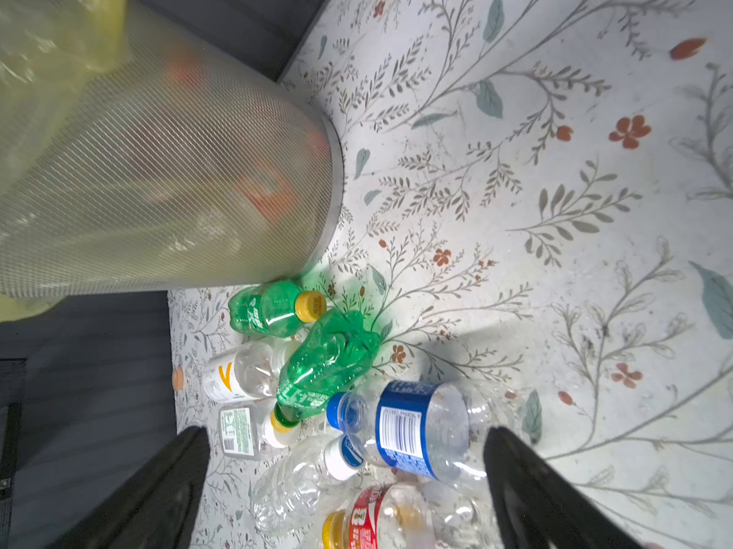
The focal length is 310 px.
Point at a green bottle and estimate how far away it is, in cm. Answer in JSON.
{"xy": [272, 309], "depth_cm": 33.5}
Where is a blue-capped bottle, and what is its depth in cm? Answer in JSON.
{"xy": [416, 426], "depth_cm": 19.3}
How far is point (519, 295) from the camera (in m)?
0.206
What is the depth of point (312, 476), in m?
0.277
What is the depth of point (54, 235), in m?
0.197
